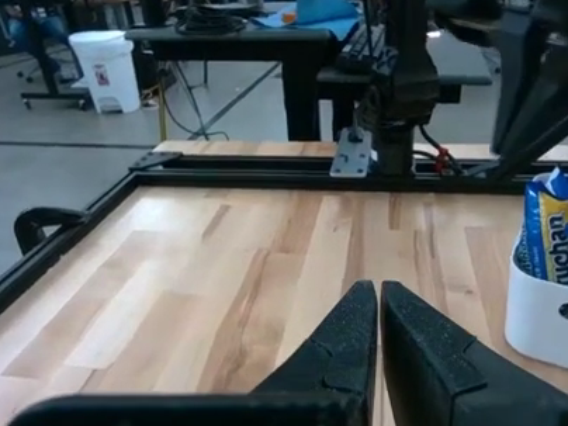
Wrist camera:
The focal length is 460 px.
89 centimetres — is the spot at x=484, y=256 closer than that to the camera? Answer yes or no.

Yes.

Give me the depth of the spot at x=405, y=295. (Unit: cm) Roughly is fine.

9 centimetres.

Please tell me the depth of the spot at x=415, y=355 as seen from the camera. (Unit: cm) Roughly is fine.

7 centimetres.

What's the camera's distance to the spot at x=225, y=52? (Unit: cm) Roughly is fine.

98 centimetres.

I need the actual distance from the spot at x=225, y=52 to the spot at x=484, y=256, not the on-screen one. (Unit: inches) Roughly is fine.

29 inches.

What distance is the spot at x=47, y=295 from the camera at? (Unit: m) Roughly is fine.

0.47 metres.

